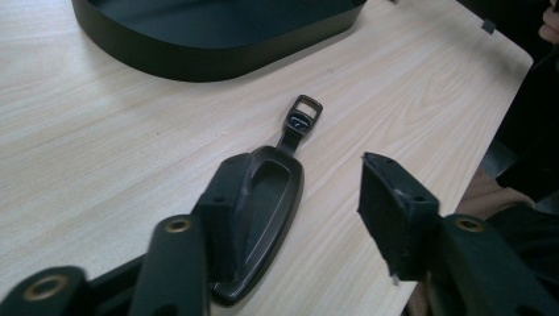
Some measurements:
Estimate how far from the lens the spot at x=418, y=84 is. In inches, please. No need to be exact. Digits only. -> 12
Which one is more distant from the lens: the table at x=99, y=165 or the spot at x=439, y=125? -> spot at x=439, y=125
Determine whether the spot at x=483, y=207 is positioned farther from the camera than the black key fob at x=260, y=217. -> yes
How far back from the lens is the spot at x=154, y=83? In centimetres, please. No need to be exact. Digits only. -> 19
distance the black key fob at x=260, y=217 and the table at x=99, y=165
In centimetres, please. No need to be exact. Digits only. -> 9
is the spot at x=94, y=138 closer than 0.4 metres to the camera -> yes
